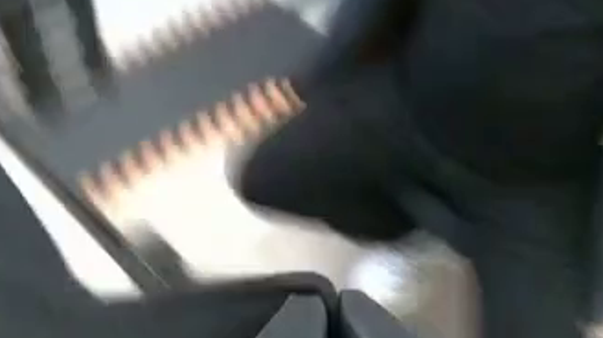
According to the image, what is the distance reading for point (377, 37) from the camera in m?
0.886

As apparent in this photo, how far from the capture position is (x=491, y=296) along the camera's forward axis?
32.66 inches

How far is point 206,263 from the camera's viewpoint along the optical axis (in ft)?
4.407

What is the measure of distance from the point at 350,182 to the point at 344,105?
142 millimetres

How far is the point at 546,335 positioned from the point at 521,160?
23.5 centimetres

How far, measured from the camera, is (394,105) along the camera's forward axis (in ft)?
2.946

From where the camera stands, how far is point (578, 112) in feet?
2.393

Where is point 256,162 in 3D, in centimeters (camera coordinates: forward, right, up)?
(101.7, -7.8, 0.9)

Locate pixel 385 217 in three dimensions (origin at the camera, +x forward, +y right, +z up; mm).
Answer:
(1087, 150, -90)

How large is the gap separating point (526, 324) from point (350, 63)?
1.479 ft

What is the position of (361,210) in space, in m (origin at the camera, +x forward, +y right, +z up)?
(1.061, 0.104, -0.075)

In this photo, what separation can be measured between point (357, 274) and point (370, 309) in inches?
45.41

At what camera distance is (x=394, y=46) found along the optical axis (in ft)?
2.923

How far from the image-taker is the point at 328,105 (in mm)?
945

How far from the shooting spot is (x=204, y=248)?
1367 millimetres

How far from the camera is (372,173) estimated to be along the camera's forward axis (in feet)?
3.253

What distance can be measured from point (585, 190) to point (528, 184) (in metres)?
0.070
